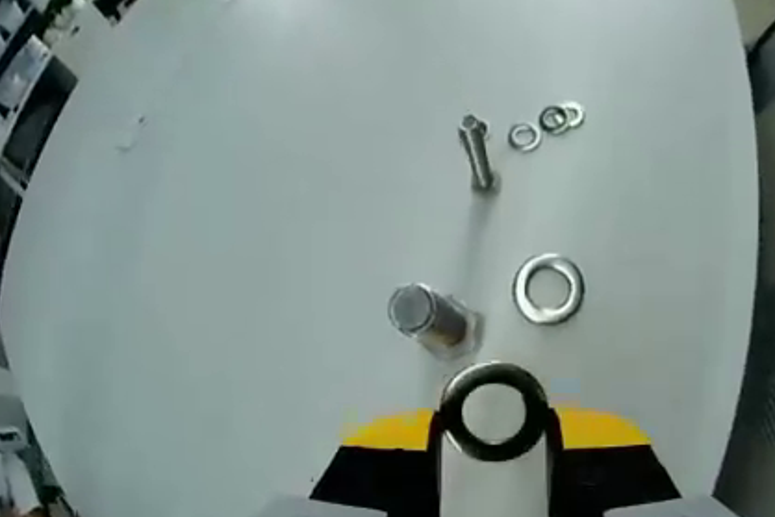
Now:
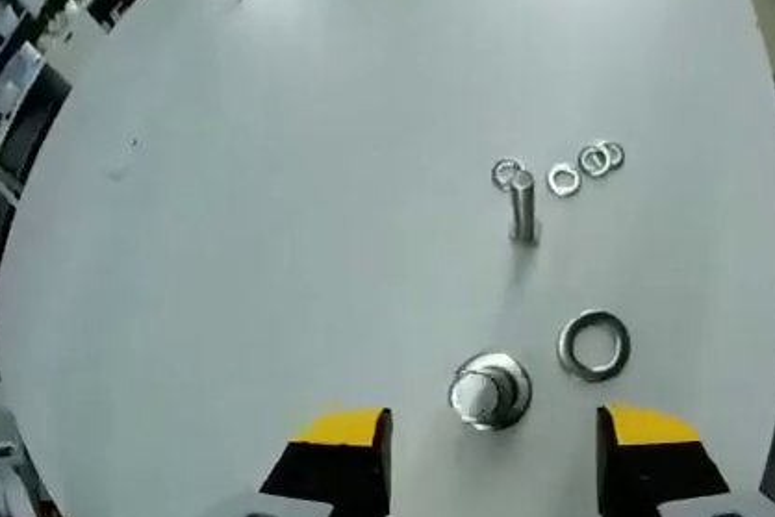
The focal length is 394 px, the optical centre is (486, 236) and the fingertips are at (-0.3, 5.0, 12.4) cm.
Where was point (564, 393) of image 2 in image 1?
[518, 334]
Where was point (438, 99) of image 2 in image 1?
[416, 69]
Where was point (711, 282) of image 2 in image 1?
[669, 235]
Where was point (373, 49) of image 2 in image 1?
[362, 29]
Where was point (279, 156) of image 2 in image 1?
[272, 128]
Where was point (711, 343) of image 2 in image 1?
[669, 295]
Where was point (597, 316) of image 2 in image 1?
[553, 260]
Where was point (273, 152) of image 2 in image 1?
[267, 125]
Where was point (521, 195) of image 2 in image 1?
[471, 139]
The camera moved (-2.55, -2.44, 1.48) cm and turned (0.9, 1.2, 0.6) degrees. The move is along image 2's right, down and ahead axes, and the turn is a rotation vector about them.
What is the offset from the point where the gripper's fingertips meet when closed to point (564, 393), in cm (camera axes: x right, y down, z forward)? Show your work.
Same point in image 1: (518, 334)
Lens distortion: too large to triangulate
Depth ≈ 18.1 cm
Right of the camera ≈ 3.8 cm
Down from the camera ≈ 7.8 cm
Offset = (right, down, depth) - fingertips = (3.8, 7.8, 18.1) - (-0.3, 5.0, 12.4) = (4.1, 2.8, 5.7) cm
Between the fingers? no
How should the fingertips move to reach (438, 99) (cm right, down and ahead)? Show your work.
Same point in image 1: (416, 69)
Lens distortion: too large to triangulate
Depth ≈ 25.1 cm
Right of the camera ≈ -3.2 cm
Down from the camera ≈ -9.2 cm
Offset = (right, down, depth) - fingertips = (-3.2, -9.2, 25.1) - (-0.3, 5.0, 12.4) = (-2.9, -14.2, 12.7) cm
Between the fingers? no
